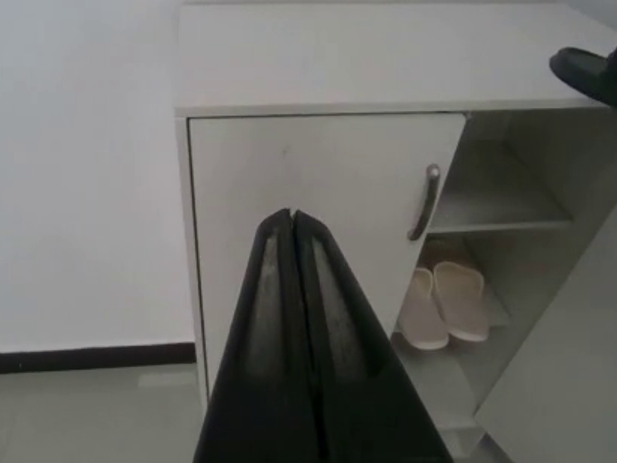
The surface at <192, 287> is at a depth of 19 inches.
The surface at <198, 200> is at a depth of 17 inches.
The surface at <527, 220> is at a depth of 26 inches.
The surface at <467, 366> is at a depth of 37 inches.
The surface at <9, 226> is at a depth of 28 inches.
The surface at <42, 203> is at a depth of 28 inches.
